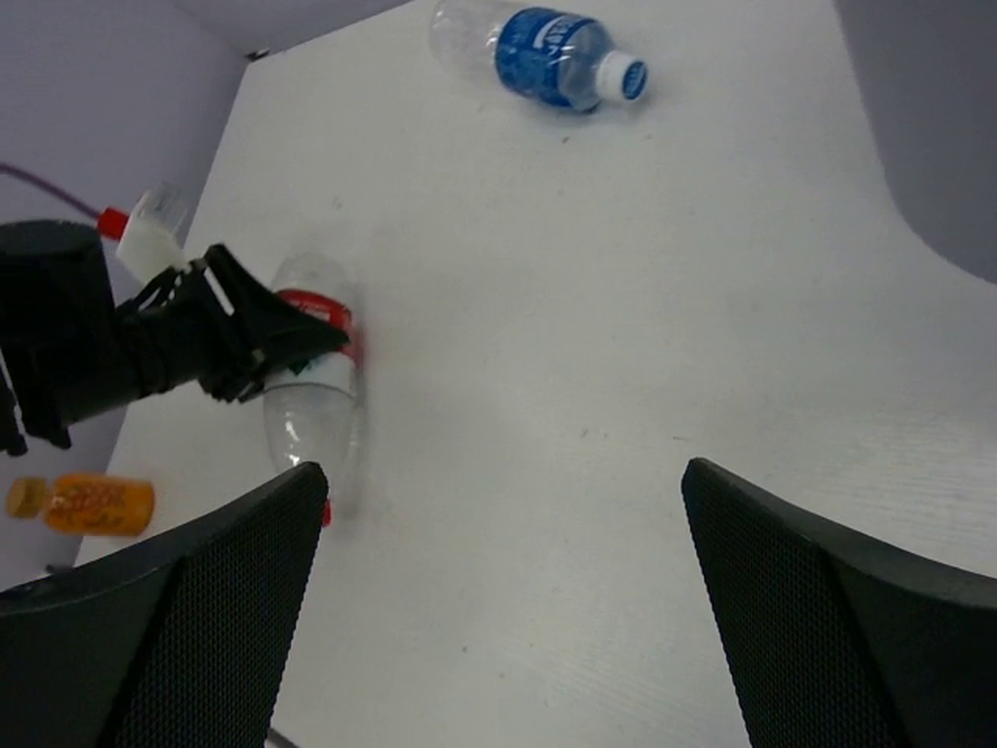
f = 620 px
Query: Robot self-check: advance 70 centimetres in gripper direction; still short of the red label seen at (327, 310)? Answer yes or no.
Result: No.
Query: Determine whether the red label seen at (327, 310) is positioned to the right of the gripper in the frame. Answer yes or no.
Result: No.
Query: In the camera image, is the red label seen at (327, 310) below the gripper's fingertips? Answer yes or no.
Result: No.
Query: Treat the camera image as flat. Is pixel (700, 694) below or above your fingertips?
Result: Below.
